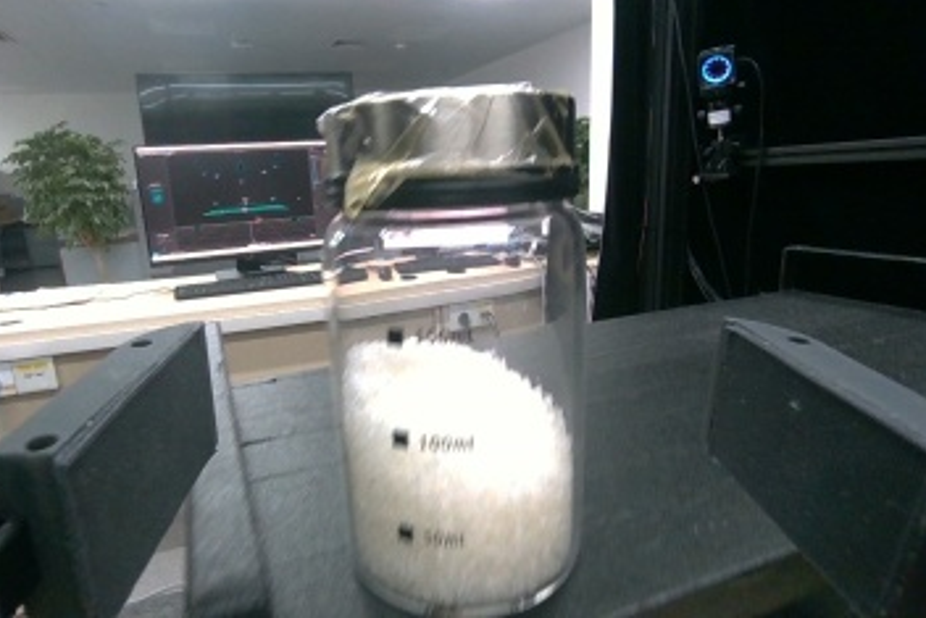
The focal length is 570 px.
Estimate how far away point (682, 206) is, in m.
1.12
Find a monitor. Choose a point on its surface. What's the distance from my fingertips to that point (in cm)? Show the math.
Where the fingertips would meet: at (461, 340), depth: about 11.4 cm
Monitor: at (232, 201), depth: about 158.1 cm
Forward = object depth - fingertip depth = 158.1 - 11.4 = 146.7 cm
Right of the fingertips: about -50.9 cm
Down from the fingertips: about -29.0 cm
Total distance = sqrt(forward^2 + right^2 + down^2) = sqrt(146.7^2 + (-50.9)^2 + (-29.0)^2) = 158.0 cm
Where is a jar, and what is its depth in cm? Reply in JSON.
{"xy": [453, 243], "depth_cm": 11.8}
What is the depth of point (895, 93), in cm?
84.2
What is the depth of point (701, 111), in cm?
107.1
